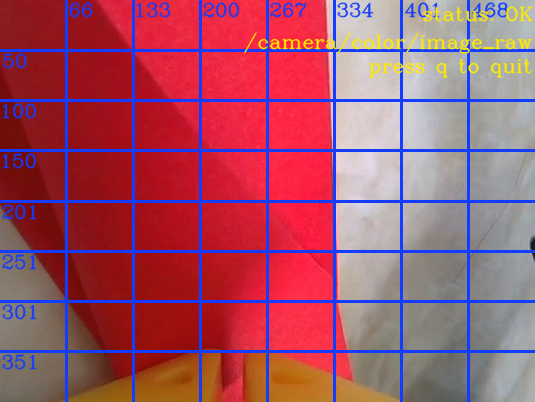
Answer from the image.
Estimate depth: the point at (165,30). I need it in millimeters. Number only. 78
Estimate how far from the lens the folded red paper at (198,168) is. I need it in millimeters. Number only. 82
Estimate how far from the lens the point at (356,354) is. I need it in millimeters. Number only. 138
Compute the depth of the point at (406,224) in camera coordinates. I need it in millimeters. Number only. 148
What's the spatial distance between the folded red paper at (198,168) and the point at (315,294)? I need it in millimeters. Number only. 45
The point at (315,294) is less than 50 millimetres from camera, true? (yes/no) no
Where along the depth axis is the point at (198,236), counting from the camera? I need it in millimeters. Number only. 85
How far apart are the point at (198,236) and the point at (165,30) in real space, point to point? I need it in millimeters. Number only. 33
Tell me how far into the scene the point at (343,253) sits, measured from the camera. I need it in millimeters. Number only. 126
